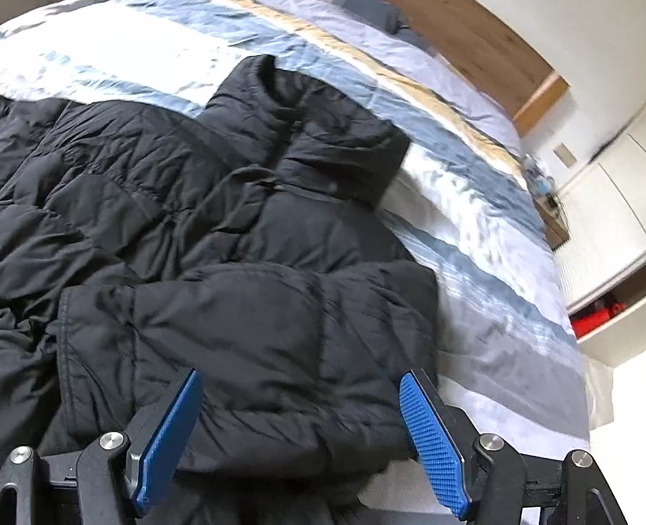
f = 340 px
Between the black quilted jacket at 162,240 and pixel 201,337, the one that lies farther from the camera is the black quilted jacket at 162,240.
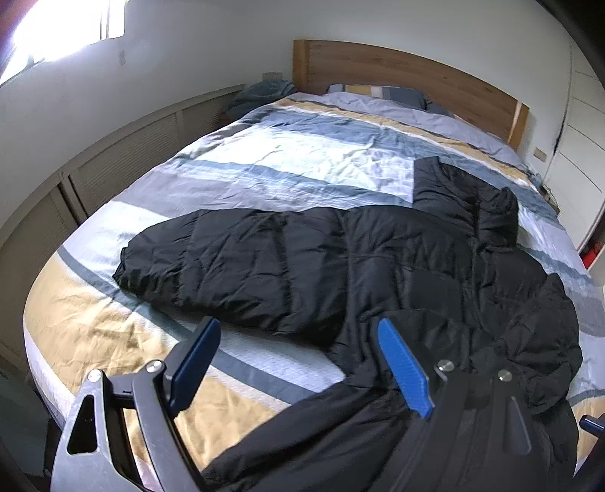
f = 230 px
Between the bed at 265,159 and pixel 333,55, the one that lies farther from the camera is pixel 333,55.
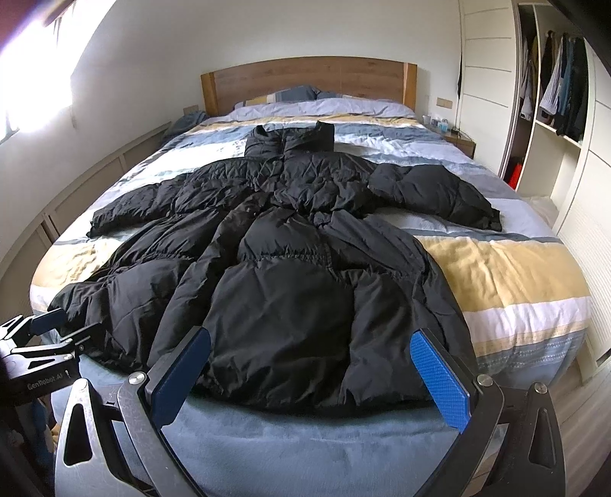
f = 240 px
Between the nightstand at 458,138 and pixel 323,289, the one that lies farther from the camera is the nightstand at 458,138.
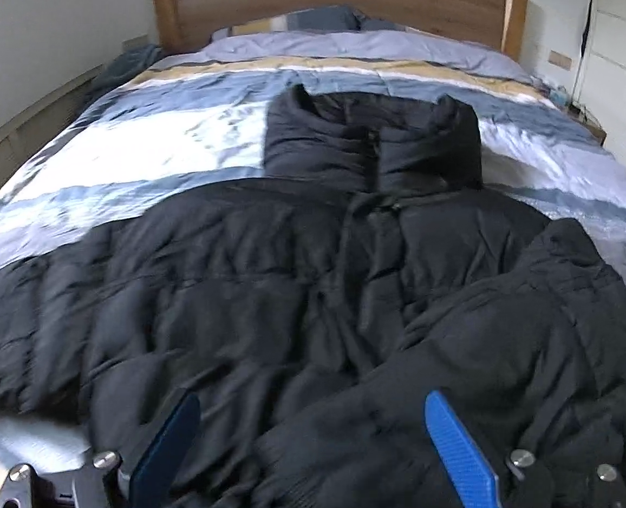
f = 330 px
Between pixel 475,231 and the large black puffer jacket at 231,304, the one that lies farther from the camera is pixel 475,231.
